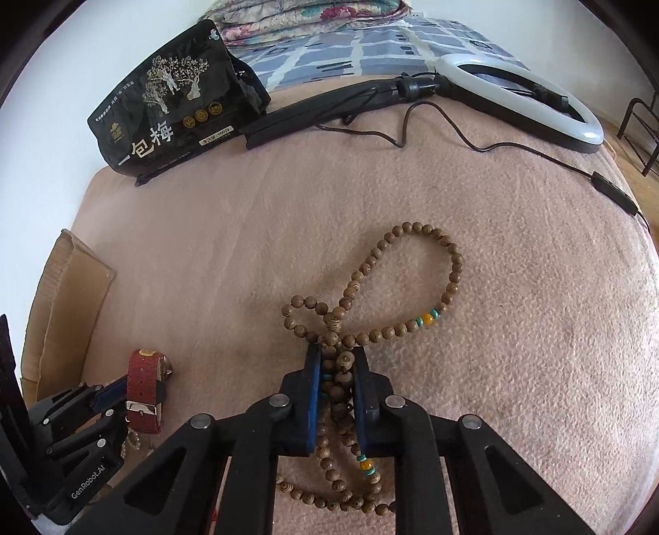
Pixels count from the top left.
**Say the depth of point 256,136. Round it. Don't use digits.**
Twenty-one centimetres

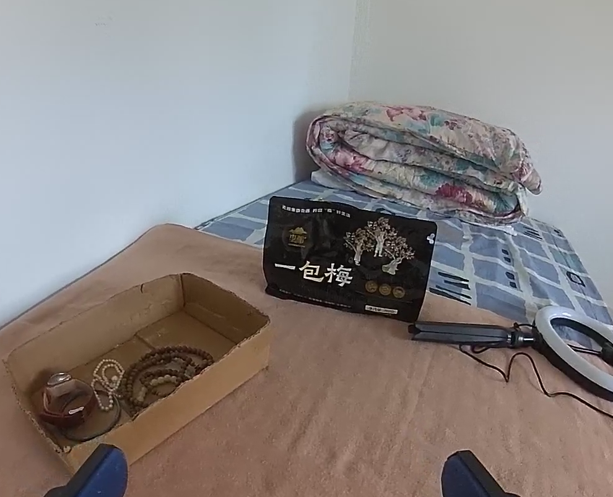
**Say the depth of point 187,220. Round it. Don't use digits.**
Eighty-four centimetres

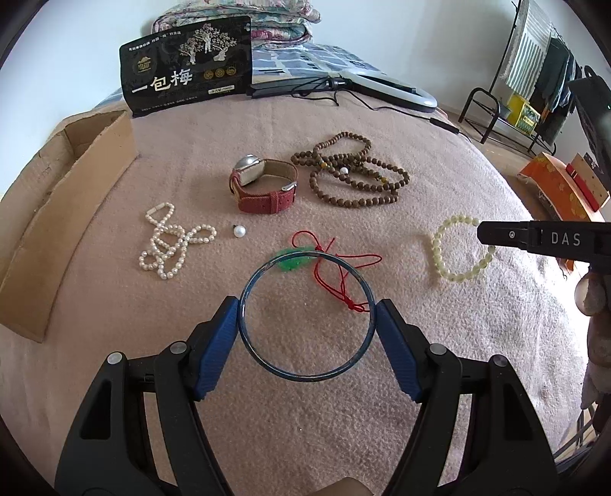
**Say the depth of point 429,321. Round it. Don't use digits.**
Fifteen centimetres

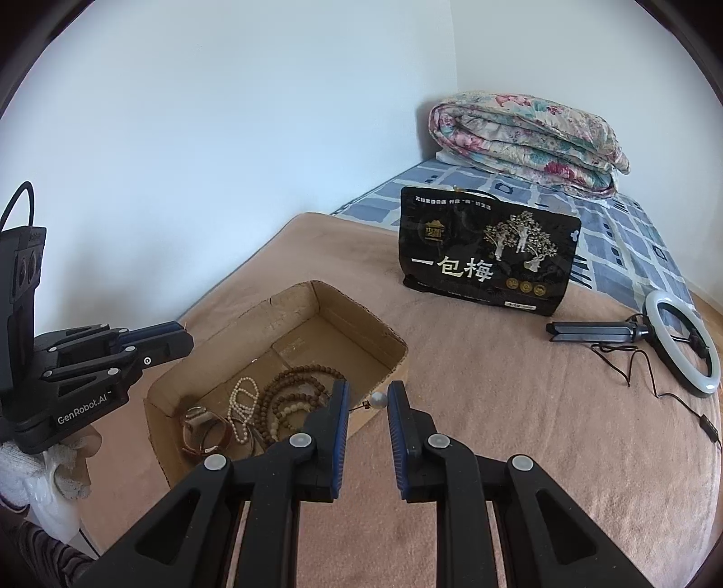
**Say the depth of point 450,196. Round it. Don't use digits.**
Thirty-one centimetres

